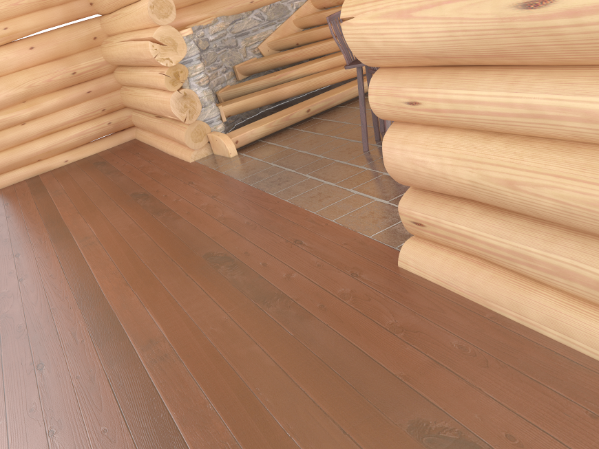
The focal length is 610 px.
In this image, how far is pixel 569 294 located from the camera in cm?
275

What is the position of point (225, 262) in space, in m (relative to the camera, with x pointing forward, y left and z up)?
(4.55, 0.55, -0.28)

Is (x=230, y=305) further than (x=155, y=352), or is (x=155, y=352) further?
(x=230, y=305)

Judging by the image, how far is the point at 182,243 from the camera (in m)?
5.15

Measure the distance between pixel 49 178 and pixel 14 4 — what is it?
2.57 m

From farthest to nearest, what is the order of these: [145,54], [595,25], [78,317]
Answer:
[145,54] > [78,317] > [595,25]

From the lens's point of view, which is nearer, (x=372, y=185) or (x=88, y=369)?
(x=88, y=369)

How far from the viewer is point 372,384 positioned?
111 inches

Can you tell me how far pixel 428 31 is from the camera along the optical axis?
2.73 m

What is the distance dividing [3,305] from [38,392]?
5.65 ft

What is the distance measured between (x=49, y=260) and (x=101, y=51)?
507cm

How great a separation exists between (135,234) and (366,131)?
243 centimetres

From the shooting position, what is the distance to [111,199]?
7100 mm

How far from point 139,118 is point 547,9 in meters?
8.38

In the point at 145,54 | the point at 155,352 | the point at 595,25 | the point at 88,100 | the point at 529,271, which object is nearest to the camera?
the point at 595,25

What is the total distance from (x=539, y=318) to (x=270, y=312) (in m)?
1.55

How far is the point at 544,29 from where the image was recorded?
7.19 feet

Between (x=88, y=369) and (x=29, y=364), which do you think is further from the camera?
(x=29, y=364)

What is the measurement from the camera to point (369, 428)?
101 inches

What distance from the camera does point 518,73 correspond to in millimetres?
2522

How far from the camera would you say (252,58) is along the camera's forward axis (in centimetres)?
911

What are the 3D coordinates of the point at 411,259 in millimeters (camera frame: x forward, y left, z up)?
(3652, -669, -210)

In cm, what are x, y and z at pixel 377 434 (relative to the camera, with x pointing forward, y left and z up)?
(251, -32, -87)
